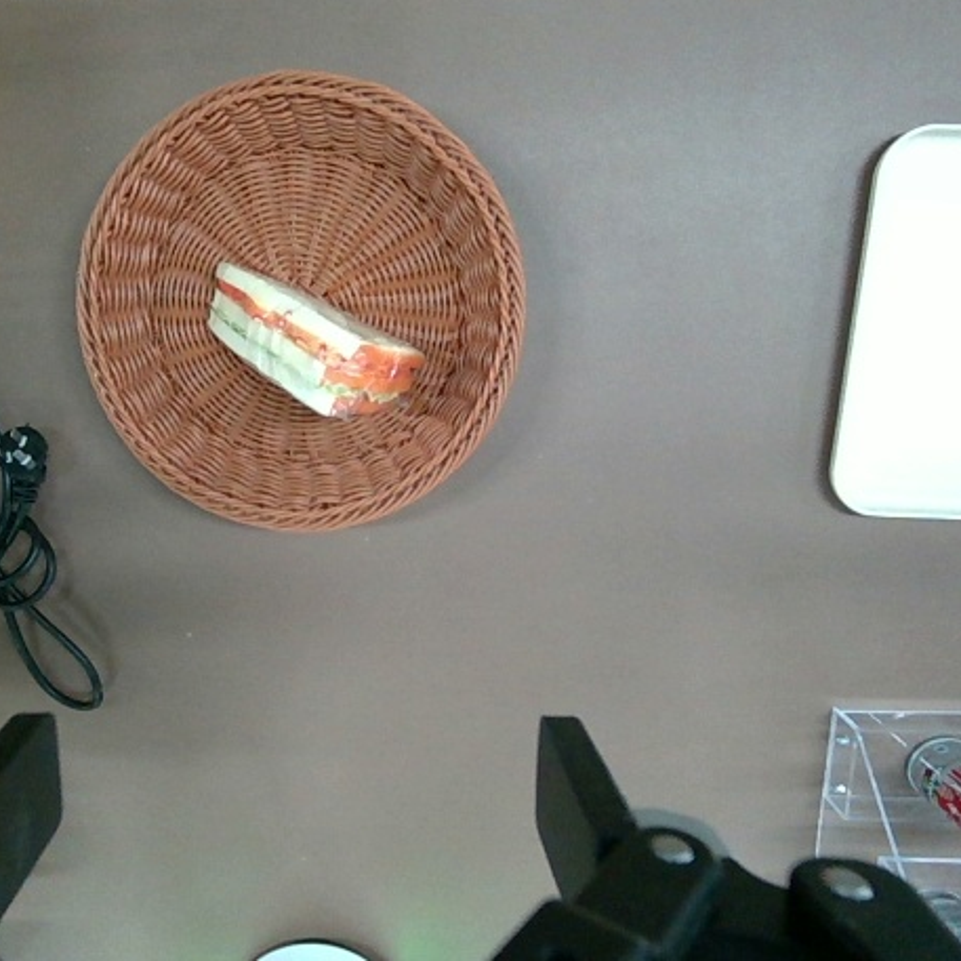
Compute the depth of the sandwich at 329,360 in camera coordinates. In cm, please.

That's 46.6 cm.

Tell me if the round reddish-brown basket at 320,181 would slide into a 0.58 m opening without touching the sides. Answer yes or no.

Yes

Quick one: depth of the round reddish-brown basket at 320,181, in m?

Around 0.550 m.

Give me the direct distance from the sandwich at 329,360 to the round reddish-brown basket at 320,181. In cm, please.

Around 15.7 cm.

